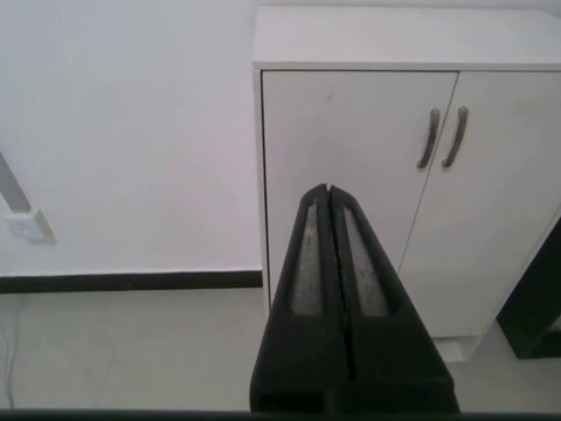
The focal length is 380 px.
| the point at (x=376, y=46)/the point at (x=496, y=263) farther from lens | point at (x=496, y=263) |
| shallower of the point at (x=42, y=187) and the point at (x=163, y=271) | point at (x=42, y=187) |
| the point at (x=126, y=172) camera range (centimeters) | 91.0 |
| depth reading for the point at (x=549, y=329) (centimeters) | 89.5 |
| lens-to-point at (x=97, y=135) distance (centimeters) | 84.4 |
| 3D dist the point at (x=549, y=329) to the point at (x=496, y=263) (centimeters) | 33.5 |
